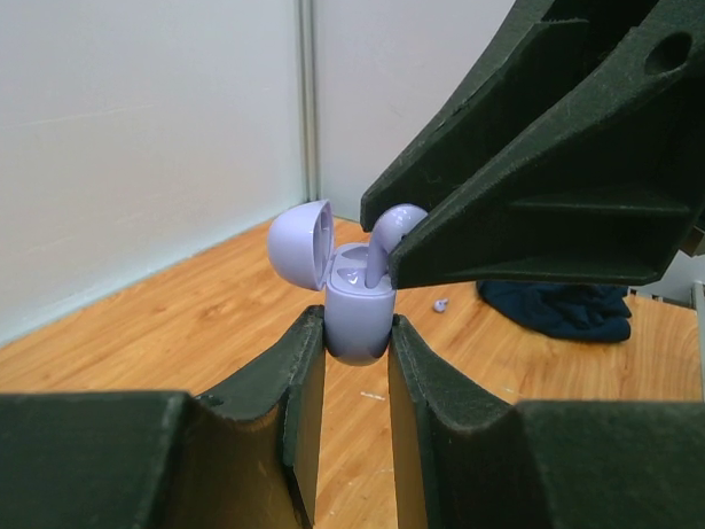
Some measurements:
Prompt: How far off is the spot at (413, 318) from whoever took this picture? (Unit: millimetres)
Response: 589 millimetres

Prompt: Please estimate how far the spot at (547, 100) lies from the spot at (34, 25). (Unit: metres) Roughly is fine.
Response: 0.60 metres

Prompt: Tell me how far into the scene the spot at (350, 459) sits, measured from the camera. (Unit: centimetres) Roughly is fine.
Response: 40 centimetres

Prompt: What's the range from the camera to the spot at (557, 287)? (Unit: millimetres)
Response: 551 millimetres

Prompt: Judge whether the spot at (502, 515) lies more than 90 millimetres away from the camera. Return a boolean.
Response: false

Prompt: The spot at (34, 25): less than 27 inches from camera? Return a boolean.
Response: true

